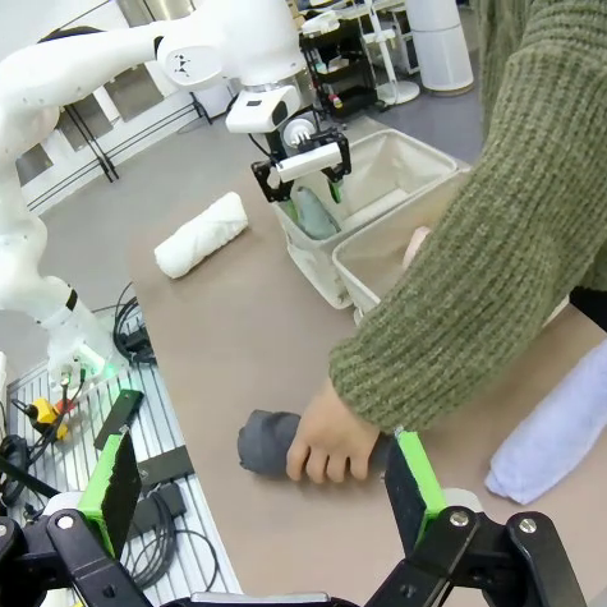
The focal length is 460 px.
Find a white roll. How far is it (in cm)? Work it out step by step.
Pixel: (224, 220)
Opposite edges: (159, 268), (242, 207)
Size in the image = sqrt((242 - 159)^2 + (268 - 207)^2) = 103 px
Actual size ≈ 21.3 cm
Distance from the camera = focal length * actual size / size in the image = 460 * 21.3 / 103 = 95.1 cm
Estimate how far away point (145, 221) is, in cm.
322.2
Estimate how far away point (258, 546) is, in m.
0.532
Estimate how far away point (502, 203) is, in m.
0.317
